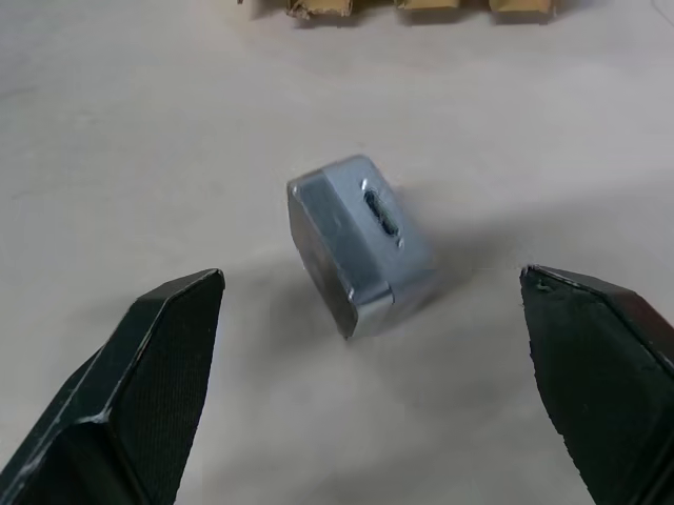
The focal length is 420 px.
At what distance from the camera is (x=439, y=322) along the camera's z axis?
0.12 m

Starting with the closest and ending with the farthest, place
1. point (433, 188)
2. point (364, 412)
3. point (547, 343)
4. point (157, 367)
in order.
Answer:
point (157, 367) < point (547, 343) < point (364, 412) < point (433, 188)

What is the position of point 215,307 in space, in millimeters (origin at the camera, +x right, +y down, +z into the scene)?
(-27, 13, 95)

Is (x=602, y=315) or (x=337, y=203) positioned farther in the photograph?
(x=337, y=203)

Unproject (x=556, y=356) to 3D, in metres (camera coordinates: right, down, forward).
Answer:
(0.045, 0.021, 0.082)

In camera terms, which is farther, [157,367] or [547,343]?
[547,343]

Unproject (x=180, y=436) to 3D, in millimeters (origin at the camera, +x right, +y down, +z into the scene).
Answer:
(-27, 32, 72)

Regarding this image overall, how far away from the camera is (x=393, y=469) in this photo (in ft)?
0.35

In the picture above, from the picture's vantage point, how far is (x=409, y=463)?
10.6 centimetres

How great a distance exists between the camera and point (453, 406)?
4.33 inches

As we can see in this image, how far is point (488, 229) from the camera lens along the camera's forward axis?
0.14 m

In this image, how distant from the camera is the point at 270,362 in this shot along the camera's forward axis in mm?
118

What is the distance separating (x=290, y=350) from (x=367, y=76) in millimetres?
117

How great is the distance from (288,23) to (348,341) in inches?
5.62

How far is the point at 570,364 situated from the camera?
0.254 feet

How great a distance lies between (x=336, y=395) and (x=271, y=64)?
0.438ft

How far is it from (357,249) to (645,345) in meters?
0.06

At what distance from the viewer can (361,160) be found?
0.376 ft

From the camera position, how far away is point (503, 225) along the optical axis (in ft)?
0.47

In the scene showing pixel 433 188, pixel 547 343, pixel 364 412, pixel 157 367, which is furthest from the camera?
pixel 433 188

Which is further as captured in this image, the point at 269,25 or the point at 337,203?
the point at 269,25

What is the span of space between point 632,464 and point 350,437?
2.59 inches

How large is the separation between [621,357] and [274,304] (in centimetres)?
8.9
